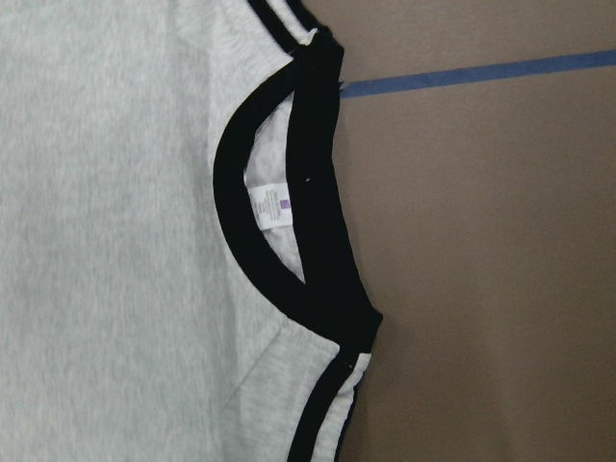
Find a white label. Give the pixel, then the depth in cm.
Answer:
column 269, row 210, 25.4 cm
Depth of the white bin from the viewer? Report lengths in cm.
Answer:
not in frame
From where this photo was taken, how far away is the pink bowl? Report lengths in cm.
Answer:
pink bowl not visible
